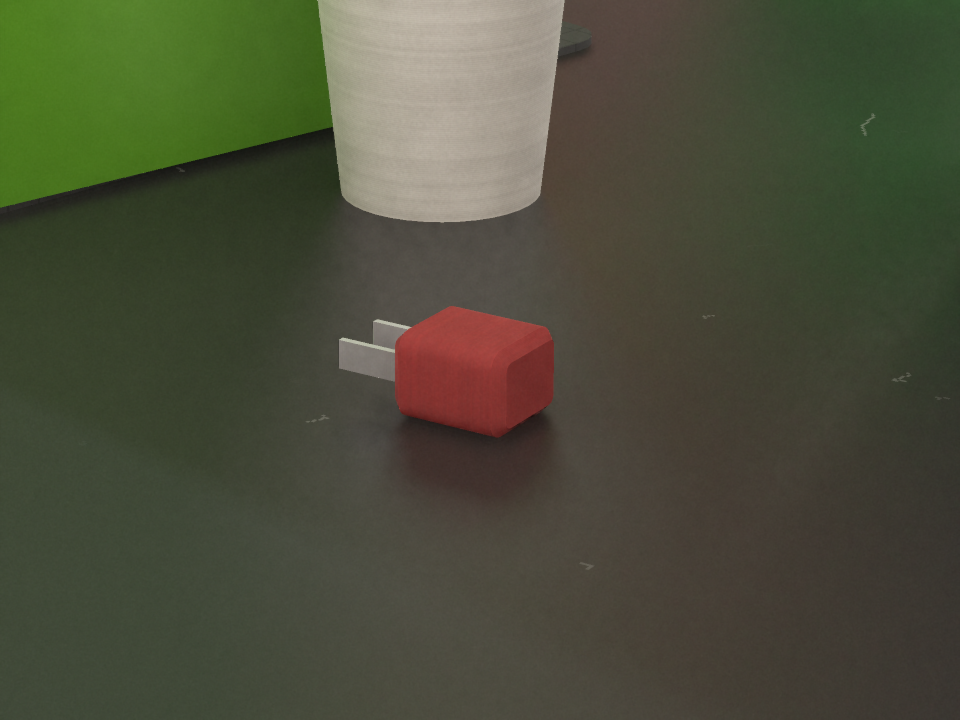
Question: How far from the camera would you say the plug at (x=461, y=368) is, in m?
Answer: The camera sees the plug at (x=461, y=368) at a depth of 0.705 metres.

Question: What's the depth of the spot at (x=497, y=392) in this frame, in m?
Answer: The distance between the lens and the spot at (x=497, y=392) is 0.703 metres.

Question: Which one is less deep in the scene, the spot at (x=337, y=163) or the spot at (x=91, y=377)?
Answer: Comparing the spot at (x=337, y=163) and the spot at (x=91, y=377), the smaller distance from the camera belongs to the spot at (x=91, y=377).

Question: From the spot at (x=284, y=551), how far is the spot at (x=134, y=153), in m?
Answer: Taking depth into account, the spot at (x=284, y=551) and the spot at (x=134, y=153) are 0.220 metres apart.

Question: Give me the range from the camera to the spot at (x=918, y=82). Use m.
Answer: The spot at (x=918, y=82) sits 0.940 metres from the camera.

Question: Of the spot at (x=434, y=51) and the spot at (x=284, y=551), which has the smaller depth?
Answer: Of the spot at (x=284, y=551) and the spot at (x=434, y=51), the one nearer the lens is the spot at (x=284, y=551).

